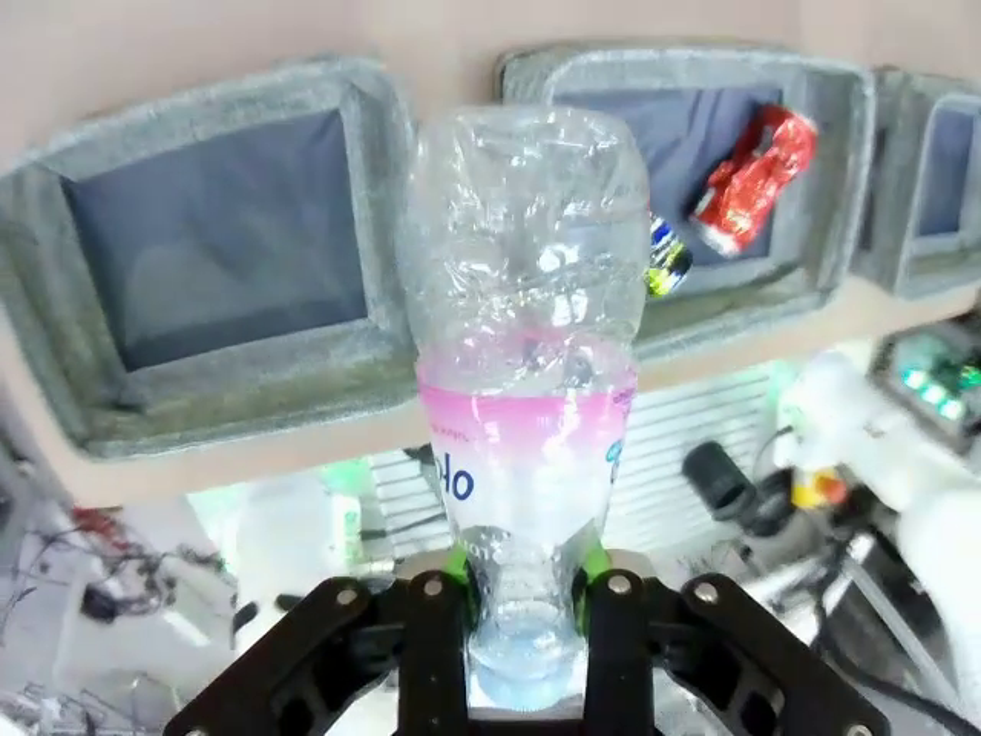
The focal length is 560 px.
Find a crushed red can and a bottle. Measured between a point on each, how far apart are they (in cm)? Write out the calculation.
Crushed red can: at (777, 144), depth ~ 36.4 cm
Bottle: at (526, 244), depth ~ 9.2 cm
Gap across the image ~ 26.1 cm
Depth gap = 36.4 - 9.2 = 27.2 cm
Total distance = sqrt(gap across the image**2 + depth gap**2) = sqrt(26.1**2 + 27.2**2) = 37.7 cm
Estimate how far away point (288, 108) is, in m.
0.311
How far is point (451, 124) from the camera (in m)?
0.094
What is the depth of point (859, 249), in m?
0.483
